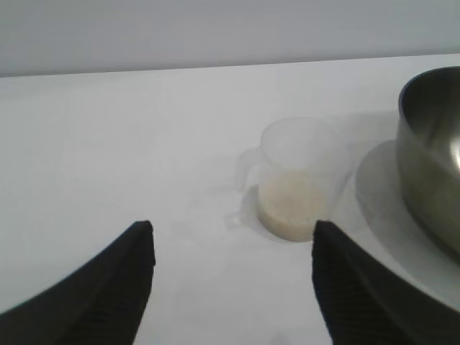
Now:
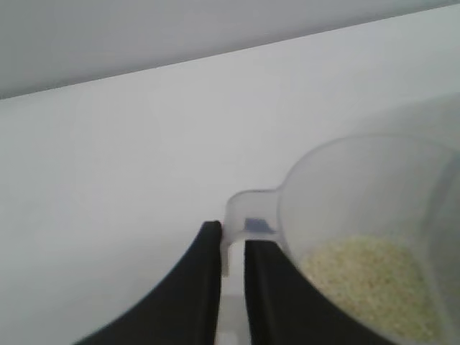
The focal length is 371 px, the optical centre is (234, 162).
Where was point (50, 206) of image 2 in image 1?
[151, 136]
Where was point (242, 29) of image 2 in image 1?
[267, 51]
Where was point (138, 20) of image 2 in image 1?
[201, 34]
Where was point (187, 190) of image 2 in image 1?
[229, 140]
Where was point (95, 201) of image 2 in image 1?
[176, 137]
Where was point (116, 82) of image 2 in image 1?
[180, 72]
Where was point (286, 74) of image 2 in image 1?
[292, 85]
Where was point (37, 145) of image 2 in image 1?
[136, 103]
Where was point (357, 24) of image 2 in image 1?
[345, 59]
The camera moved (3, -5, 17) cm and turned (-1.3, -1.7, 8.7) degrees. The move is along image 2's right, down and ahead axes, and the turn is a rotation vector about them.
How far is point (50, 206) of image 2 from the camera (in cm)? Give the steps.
Same point in image 1: (151, 136)
Lens distortion: small
Corrected for the turn = (151, 136) rotated by (1.3, 1.7, -8.7) degrees = (159, 140)
Parallax in x = 159 − 50 = 109 px
Pixels from centre = 159 − 234 = -75 px
Depth = (focal length × move right − pixels from centre × move ahead) / parallax = (371 × 3 − (-75) × 17) / 109 = (1113 − (-1275)) / 109 = 2388 / 109 = 21.9 cm
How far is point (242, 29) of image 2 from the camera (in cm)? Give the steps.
Same point in image 1: (267, 51)
Lens distortion: small
Corrected for the turn = (267, 51) rotated by (1.3, 1.7, -8.7) degrees = (260, 37)
Parallax in x = 260 − 242 = 18 px
Pixels from centre = 260 − 234 = 26 px
Depth = (focal length × move right − pixels from centre × move ahead) / parallax = (371 × 3 − 26 × 17) / 18 = (1113 − 442) / 18 = 671 / 18 = 37.3 cm
